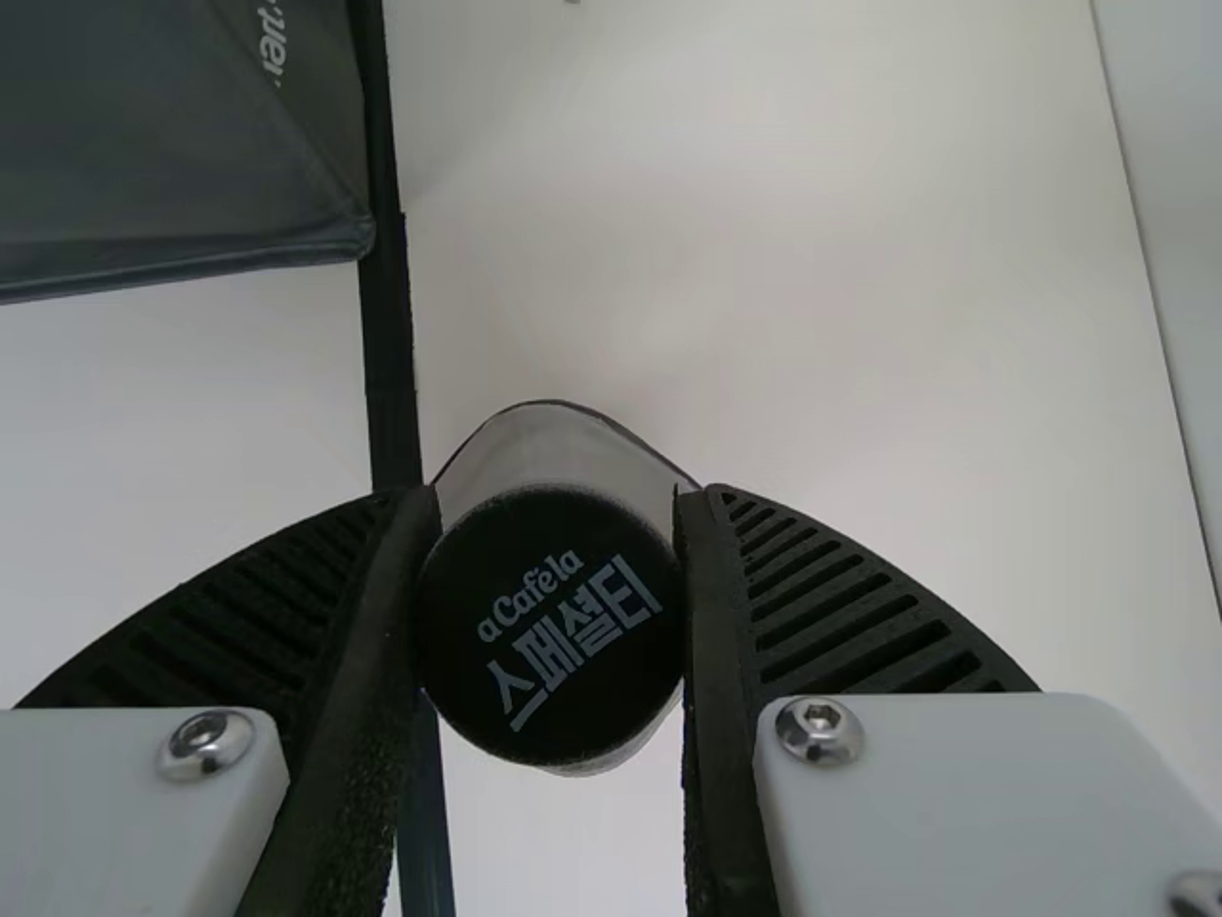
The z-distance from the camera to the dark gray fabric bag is 0.204 meters.
